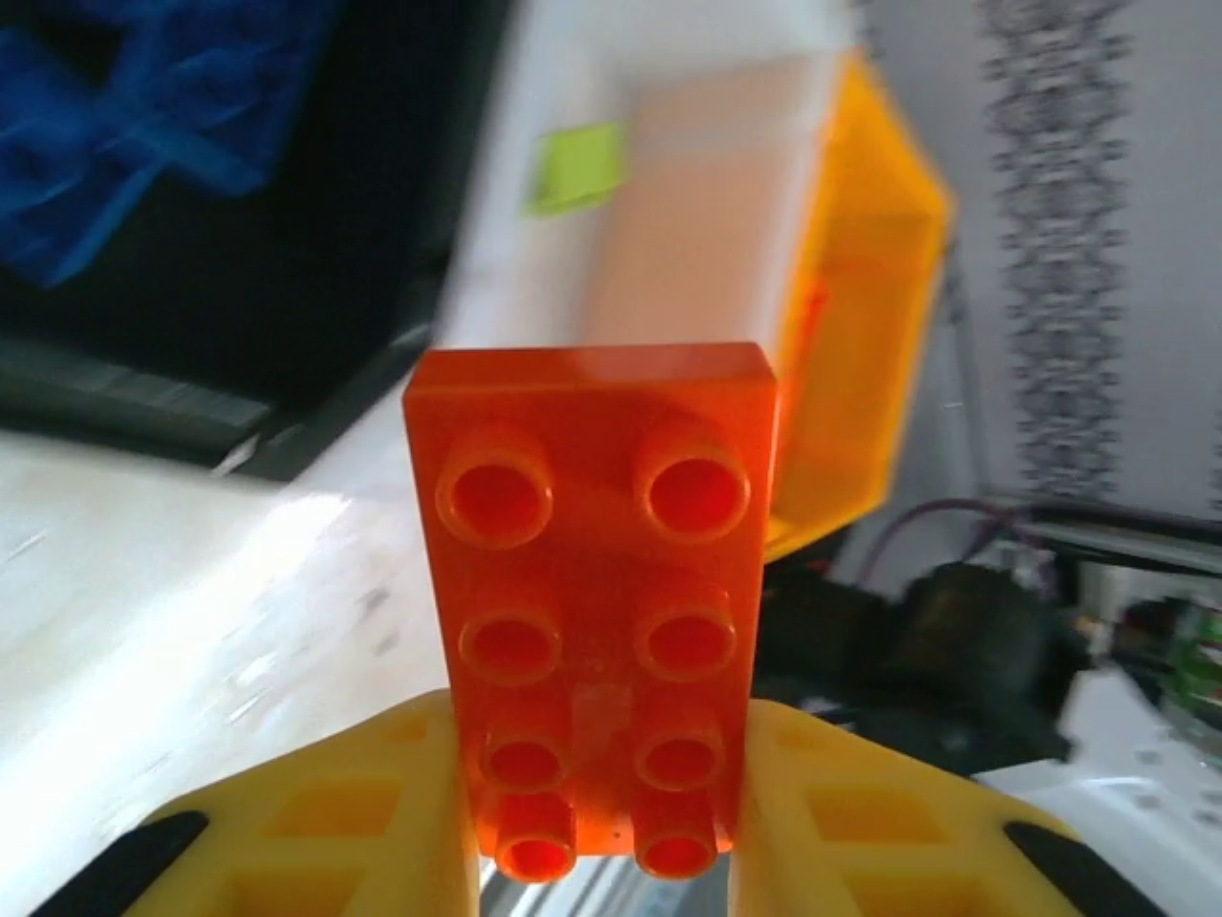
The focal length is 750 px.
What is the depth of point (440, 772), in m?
0.071
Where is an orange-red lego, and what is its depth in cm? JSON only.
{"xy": [592, 482], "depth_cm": 6.5}
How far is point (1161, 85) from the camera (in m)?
0.403
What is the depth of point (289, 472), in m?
0.174
